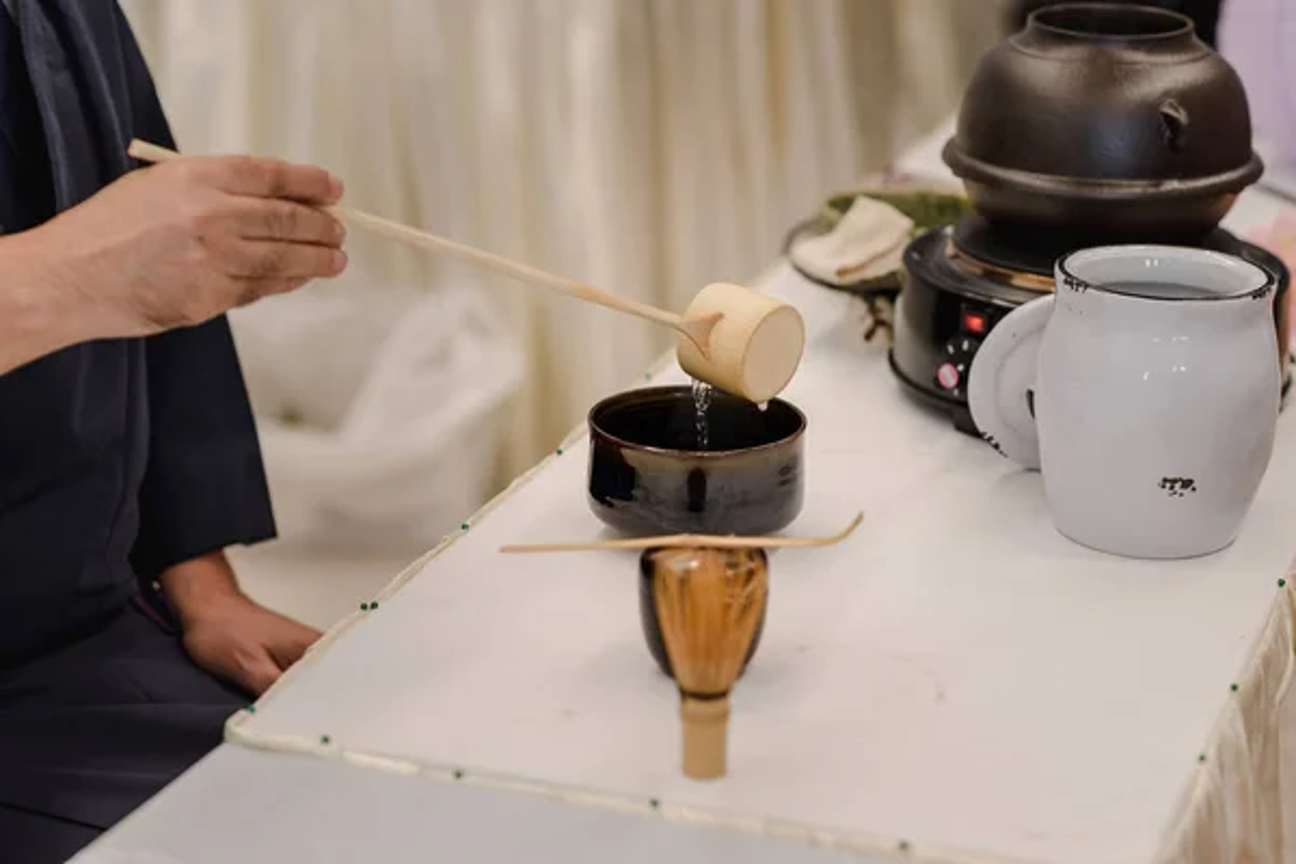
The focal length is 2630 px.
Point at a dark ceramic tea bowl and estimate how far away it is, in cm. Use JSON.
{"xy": [692, 474], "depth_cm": 145.9}
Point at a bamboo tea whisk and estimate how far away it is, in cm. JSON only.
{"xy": [707, 638], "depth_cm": 124.9}
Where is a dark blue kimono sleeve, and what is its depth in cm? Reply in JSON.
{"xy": [199, 452], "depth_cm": 185.7}
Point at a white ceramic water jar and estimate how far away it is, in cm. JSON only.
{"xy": [1139, 396], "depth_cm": 145.3}
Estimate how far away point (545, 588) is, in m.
1.464
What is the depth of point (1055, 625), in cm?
142.1
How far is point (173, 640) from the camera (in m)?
1.801
